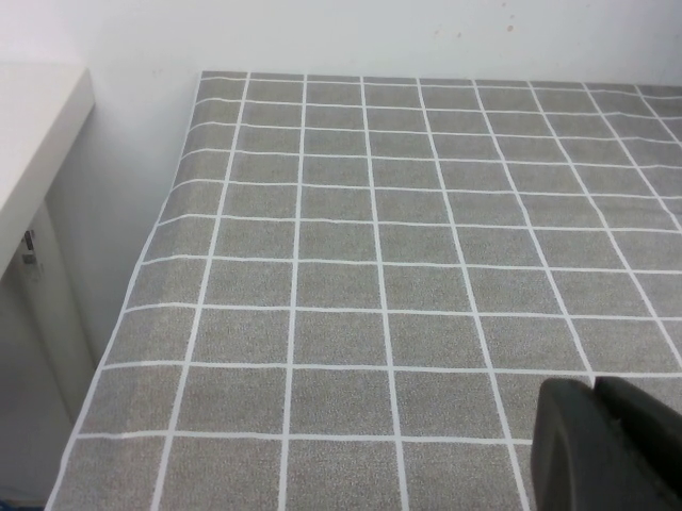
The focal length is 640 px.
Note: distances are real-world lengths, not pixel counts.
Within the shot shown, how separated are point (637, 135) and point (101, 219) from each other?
52.4 centimetres

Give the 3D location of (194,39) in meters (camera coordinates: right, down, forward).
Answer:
(-0.125, -0.198, 0.570)

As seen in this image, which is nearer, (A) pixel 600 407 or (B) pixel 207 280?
(A) pixel 600 407

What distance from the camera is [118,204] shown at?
0.674m

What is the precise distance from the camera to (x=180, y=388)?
1.047 feet

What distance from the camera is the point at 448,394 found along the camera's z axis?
32.1 cm

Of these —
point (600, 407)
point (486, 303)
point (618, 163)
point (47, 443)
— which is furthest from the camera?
point (47, 443)

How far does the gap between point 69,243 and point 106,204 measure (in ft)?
0.227

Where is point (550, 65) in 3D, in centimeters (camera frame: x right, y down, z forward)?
(20.1, -18.7, 61.0)

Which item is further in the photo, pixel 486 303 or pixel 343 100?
pixel 343 100

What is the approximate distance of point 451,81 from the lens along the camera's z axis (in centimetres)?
61.7

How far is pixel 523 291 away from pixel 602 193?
14.0 centimetres

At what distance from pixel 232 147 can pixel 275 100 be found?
9.1cm

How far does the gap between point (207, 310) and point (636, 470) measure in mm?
304

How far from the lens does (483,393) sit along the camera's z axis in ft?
1.059

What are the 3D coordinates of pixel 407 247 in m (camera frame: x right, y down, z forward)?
(0.046, -0.011, 0.416)

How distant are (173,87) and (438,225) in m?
0.304

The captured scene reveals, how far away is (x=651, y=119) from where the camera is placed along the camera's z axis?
56.9 cm

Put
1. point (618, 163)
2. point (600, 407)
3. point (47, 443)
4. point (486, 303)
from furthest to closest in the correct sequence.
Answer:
point (47, 443) > point (618, 163) > point (486, 303) > point (600, 407)

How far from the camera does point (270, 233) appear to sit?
1.384ft

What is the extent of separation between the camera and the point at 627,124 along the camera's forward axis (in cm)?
56.1

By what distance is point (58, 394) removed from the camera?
0.657 m
